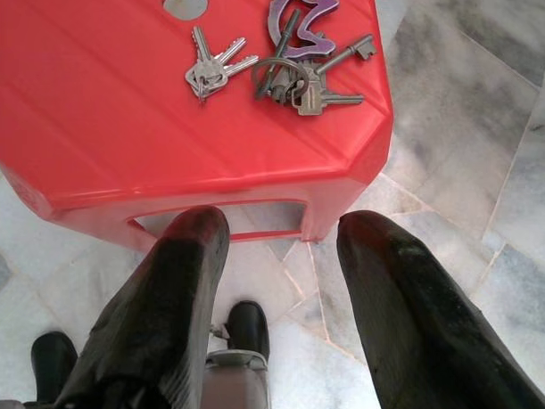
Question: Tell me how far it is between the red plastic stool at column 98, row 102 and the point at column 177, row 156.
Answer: Roughly 6.3 cm.

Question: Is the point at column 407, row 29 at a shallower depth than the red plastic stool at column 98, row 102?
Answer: no

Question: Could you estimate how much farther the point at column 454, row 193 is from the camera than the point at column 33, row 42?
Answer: That's about 45.6 cm.

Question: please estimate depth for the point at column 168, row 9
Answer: 23.6 cm, roughly.

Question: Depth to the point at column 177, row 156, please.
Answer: Depth: 22.3 cm.

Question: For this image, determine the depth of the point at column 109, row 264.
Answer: I'd say 63.5 cm.

